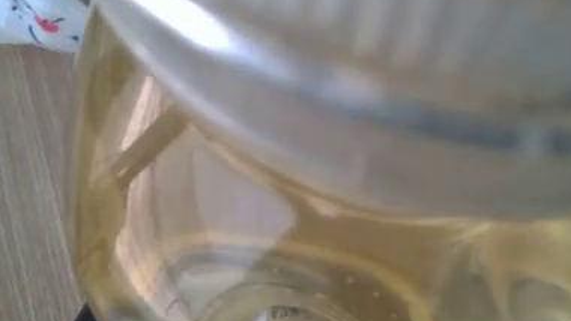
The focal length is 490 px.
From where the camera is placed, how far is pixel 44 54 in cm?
34.8

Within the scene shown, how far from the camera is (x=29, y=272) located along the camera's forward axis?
0.278m

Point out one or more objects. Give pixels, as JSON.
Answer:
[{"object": "bottle", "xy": [398, 219]}]

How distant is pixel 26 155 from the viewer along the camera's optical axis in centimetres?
31.0

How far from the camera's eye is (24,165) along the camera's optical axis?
12.08 inches

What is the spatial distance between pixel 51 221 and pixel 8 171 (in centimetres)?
4.2

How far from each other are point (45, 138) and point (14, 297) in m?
0.105

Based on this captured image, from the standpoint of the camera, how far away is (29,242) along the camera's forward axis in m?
0.286

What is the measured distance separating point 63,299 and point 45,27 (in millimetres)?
166

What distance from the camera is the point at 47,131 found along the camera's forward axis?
12.70 inches

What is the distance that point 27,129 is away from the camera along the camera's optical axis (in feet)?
1.045

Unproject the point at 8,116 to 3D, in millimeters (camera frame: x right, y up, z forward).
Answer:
(-180, 29, 318)

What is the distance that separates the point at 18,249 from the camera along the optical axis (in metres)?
0.282

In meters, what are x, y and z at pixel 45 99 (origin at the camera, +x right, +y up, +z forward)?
(-0.162, 0.041, 0.332)
